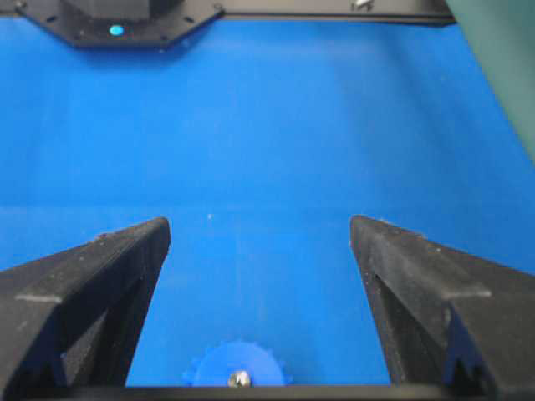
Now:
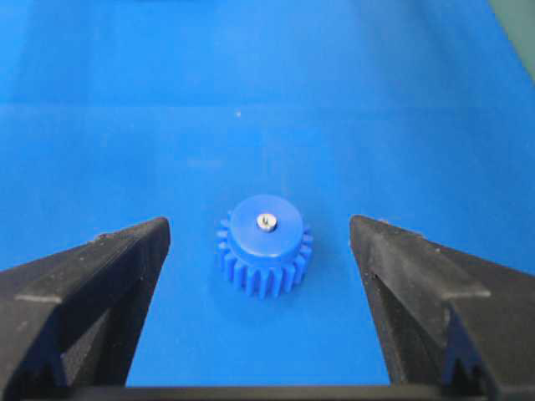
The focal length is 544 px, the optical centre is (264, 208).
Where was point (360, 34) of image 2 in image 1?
[348, 115]
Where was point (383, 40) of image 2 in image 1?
[373, 122]
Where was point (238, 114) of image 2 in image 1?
[209, 216]
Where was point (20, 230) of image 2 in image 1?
out of view
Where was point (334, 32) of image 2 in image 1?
[320, 112]
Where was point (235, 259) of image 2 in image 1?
out of view
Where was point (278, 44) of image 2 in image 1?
[257, 127]
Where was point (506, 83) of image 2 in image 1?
[508, 176]
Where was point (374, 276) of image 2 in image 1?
on the gripper
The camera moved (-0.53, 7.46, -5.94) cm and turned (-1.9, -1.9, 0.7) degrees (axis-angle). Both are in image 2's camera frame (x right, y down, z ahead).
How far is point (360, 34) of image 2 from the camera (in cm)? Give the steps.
Match in image 1: (348, 115)
Lens distortion: small
With the camera's turn undone = (348, 115) rotated by (1.9, 1.9, -0.7) degrees = (366, 95)
Parallax in y = 95 − 34 = 61 px
Pixels from centre = 95 − 208 = -113 px
Depth = (focal length × move down − pixels from centre × move ahead) ÷ parallax = (544 × 7.46 − (-113) × (-5.94)) ÷ 61 = (4058.24 − 671.22) ÷ 61 = 3387.02 ÷ 61 = 55.5 cm
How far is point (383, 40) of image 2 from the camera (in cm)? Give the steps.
Match in image 1: (373, 122)
Lens distortion: small
With the camera's turn undone = (373, 122) rotated by (1.9, 1.9, -0.7) degrees = (391, 101)
Parallax in y = 101 − 40 = 61 px
Pixels from centre = 101 − 208 = -107 px
Depth = (focal length × move down − pixels from centre × move ahead) ÷ parallax = (544 × 7.46 − (-107) × (-5.94)) ÷ 61 = (4058.24 − 635.58) ÷ 61 = 3422.66 ÷ 61 = 56.1 cm
